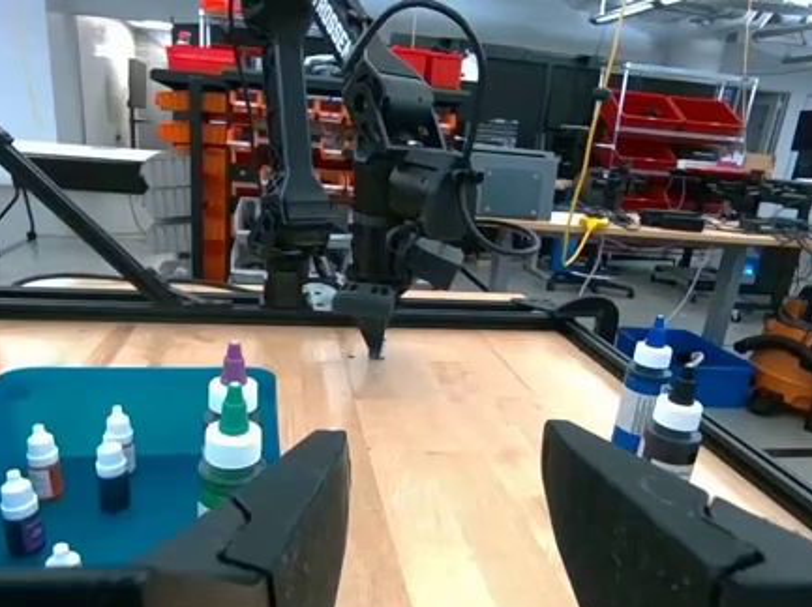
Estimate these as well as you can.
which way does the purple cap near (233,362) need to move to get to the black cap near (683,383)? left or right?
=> Right
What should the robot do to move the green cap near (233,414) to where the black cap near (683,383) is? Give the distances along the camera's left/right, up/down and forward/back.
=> 10.4 inches right / 0.4 inches up / 3.5 inches forward
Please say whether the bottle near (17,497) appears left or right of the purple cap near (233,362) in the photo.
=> Left
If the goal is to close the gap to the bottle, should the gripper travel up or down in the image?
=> Down
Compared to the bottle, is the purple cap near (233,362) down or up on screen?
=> Up
